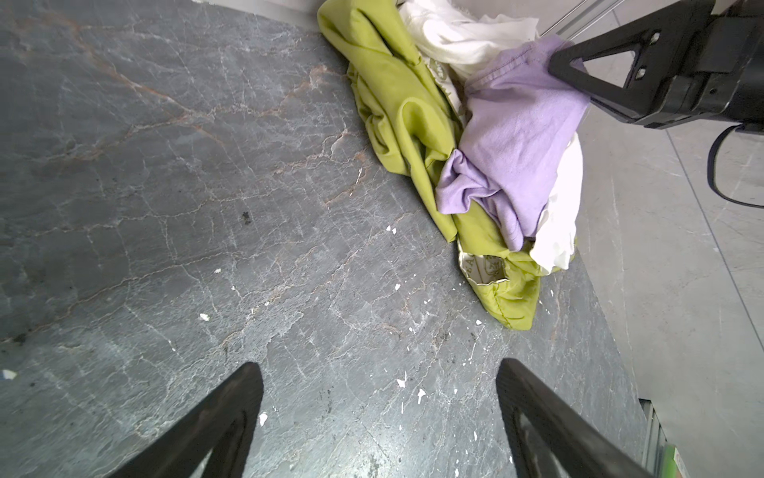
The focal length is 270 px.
How far would my fingertips travel in a straight line to get to the white cloth at pixel x=460, y=40? Tell me briefly.
Answer:
Something like 305 millimeters.
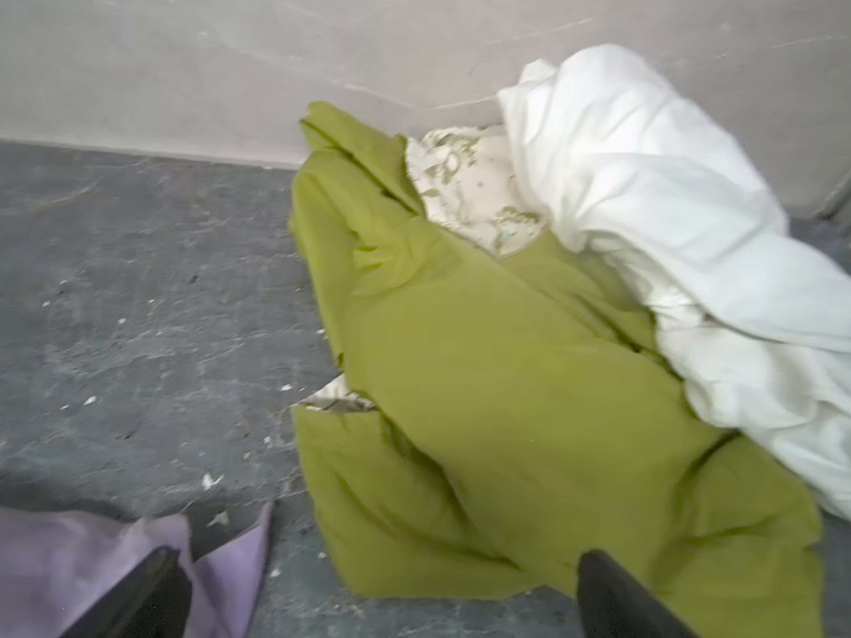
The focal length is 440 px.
How far would my fingertips travel in a straight line to get to the cloth at pixel x=796, y=361? Tell me briefly.
Answer:
Something like 262 millimeters.
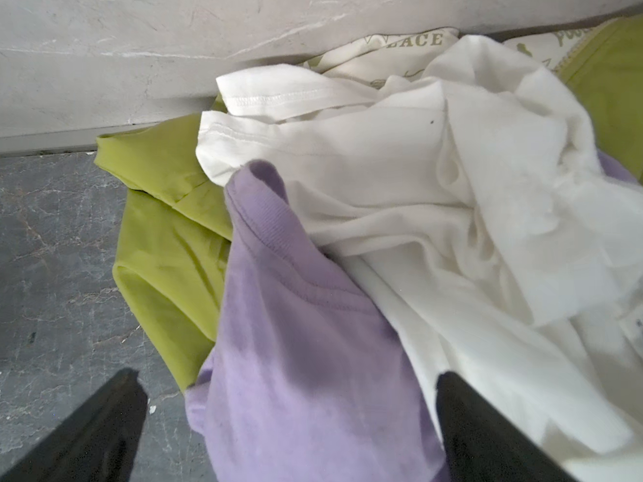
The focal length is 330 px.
How far would my fingertips travel in a straight line to get to the cloth at pixel x=307, y=411? Tell me briefly.
Answer:
Something like 37 millimeters.
